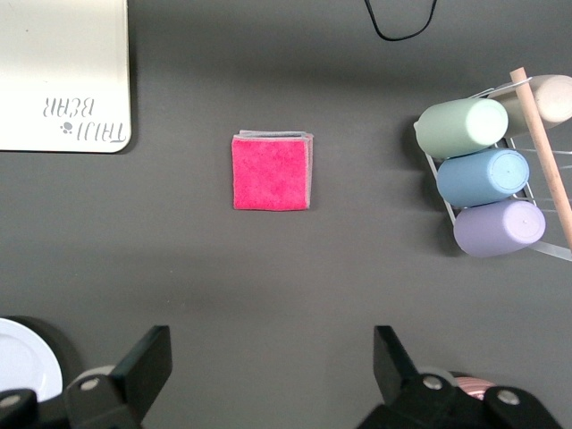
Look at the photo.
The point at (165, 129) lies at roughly 0.548 metres from the camera.
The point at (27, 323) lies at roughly 0.593 metres from the camera.
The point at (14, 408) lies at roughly 0.094 metres from the camera.
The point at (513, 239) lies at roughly 0.405 metres from the camera.
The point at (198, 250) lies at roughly 0.572 metres from the camera.
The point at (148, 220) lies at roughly 0.567 metres from the camera.
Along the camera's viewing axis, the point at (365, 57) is 0.531 metres out.
